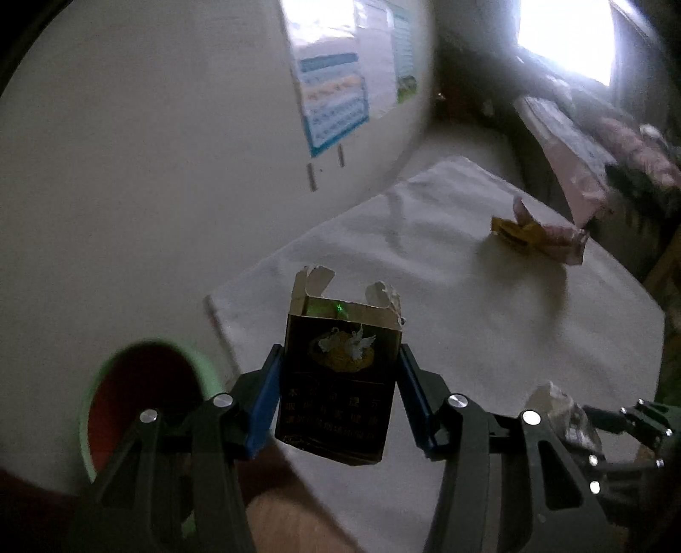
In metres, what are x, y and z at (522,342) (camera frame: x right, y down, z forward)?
(0.190, 0.058, 0.220)

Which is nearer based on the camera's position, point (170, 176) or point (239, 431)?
point (239, 431)

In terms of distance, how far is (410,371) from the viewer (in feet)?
0.306

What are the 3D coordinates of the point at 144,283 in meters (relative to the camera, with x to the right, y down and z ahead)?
(-0.326, -0.007, 0.345)

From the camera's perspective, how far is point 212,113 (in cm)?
34.3

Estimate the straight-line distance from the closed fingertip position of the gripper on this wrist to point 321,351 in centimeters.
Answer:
2.8

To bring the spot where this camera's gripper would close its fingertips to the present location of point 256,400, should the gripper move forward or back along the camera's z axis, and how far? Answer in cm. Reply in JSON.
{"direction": "back", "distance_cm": 5.6}

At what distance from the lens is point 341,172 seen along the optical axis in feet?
2.645

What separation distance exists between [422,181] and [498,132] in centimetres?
213.6

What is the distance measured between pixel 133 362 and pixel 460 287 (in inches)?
16.10

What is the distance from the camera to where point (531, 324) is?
23.0cm

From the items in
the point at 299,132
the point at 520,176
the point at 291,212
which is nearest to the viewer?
the point at 299,132

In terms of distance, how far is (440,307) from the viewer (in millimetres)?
261

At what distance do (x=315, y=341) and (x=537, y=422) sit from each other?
0.090 metres

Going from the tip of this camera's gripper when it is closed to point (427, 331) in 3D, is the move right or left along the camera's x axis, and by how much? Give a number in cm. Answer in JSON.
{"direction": "right", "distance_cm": 8.6}

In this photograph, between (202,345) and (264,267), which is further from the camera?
(202,345)

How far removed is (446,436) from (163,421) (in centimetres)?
8.7

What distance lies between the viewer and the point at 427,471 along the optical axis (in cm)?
16.5

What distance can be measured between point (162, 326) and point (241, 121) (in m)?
0.416

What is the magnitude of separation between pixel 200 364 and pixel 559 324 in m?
0.395

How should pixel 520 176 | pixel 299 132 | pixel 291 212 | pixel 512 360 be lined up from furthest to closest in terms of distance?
pixel 520 176 → pixel 291 212 → pixel 299 132 → pixel 512 360

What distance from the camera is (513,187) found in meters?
0.390

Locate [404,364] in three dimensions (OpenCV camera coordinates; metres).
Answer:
(0.026, 0.031, 0.099)

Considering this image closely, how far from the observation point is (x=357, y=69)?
65.2 cm

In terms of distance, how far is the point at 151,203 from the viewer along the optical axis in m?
0.316

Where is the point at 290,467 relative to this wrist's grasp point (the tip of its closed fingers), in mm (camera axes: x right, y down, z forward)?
(-42, 116, 47)

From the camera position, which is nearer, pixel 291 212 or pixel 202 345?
pixel 202 345
